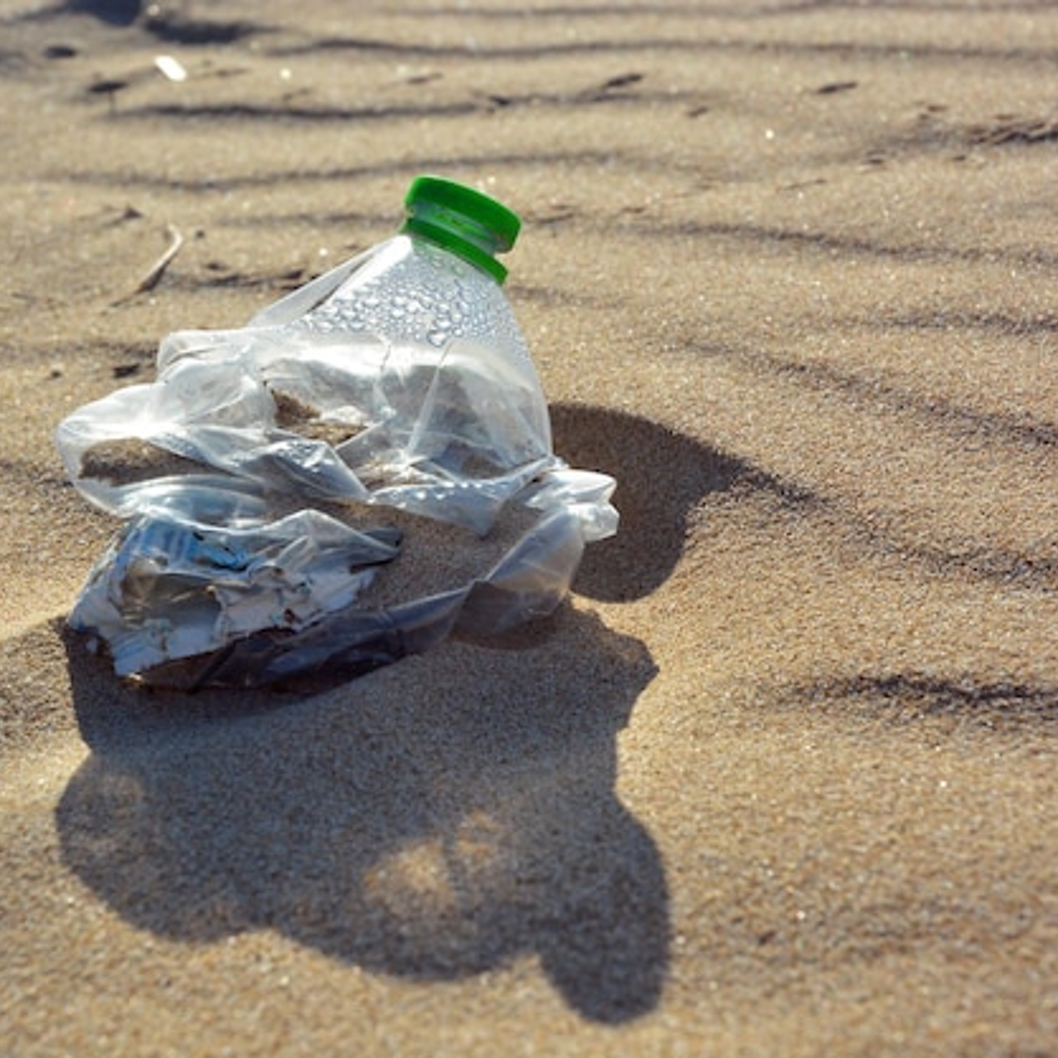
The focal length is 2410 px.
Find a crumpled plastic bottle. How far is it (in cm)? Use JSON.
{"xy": [336, 473], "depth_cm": 60.8}
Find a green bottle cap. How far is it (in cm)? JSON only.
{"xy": [463, 222], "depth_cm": 61.4}
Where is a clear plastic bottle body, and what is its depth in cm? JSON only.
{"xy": [402, 379], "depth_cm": 65.3}
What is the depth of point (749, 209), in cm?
78.2
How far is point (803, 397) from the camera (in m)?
0.673
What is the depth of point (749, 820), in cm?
52.6
